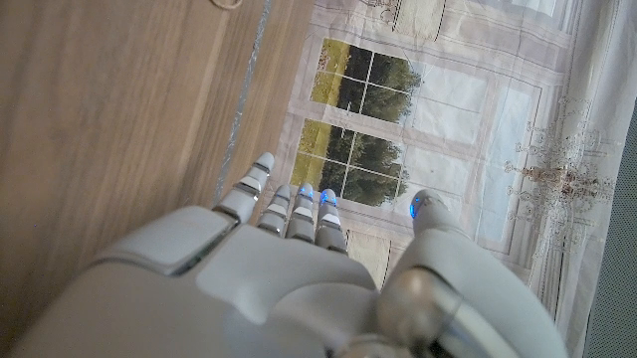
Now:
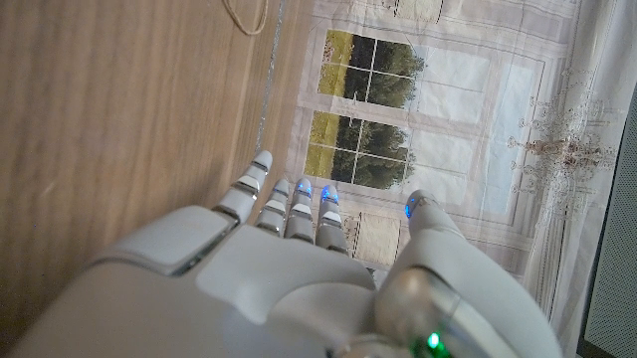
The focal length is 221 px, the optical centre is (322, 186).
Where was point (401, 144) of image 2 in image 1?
[394, 160]
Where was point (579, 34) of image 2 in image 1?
[575, 64]
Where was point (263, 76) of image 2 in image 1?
[241, 64]
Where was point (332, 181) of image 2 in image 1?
[320, 194]
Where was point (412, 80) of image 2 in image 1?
[408, 95]
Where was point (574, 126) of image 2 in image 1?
[572, 155]
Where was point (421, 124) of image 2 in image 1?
[416, 141]
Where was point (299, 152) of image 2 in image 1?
[286, 160]
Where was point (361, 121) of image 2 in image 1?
[354, 133]
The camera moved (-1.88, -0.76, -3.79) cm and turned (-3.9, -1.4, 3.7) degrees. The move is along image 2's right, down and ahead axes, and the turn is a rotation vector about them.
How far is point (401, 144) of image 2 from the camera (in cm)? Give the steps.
Same point in image 1: (394, 160)
Lens distortion: small
With the camera's turn undone = (394, 160) rotated by (3.9, 1.4, -3.7) degrees = (399, 139)
Shift in y = 139 − 144 = -5 px, too small to triangulate
Estimated depth ≈ 56.2 cm
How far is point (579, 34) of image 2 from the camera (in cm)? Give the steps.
Same point in image 1: (575, 64)
Lens distortion: small, but non-square pixels can throw off triangulation
Estimated depth ≈ 55.3 cm
